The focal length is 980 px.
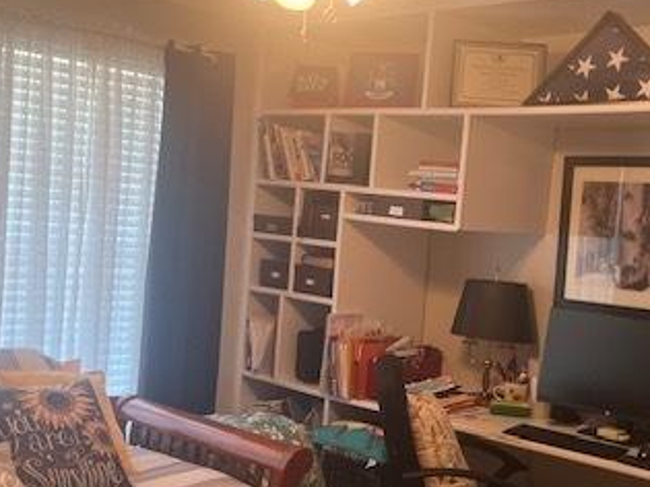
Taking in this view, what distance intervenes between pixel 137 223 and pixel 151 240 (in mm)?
92

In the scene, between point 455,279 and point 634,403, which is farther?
point 455,279

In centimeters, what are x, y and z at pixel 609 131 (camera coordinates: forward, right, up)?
(384, 110, 43)

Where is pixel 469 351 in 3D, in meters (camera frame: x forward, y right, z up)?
(4.26, 0.63, -0.47)

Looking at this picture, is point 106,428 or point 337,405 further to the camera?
point 337,405

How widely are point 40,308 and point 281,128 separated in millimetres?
1352

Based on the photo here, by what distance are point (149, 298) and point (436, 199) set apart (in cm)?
126

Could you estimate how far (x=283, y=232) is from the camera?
4.39 metres

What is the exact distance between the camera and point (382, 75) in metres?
4.13

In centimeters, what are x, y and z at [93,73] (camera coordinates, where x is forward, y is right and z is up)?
(386, -92, 67)

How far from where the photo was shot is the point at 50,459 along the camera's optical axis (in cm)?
285

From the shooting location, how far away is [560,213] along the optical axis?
3.96m

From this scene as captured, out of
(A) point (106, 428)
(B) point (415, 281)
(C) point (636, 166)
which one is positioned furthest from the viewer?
(B) point (415, 281)

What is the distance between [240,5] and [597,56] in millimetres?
1694

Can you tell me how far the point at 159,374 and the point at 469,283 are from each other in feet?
4.44

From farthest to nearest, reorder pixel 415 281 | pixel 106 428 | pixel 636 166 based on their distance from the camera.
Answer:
pixel 415 281 → pixel 636 166 → pixel 106 428

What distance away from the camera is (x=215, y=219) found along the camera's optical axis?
14.0 ft

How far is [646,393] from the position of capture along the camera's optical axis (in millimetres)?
3381

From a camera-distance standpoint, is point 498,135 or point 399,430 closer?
point 399,430

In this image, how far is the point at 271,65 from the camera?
4.47 m

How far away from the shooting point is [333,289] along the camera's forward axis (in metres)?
4.11

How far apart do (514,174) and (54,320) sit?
1.90 m

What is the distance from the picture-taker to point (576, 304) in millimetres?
3867
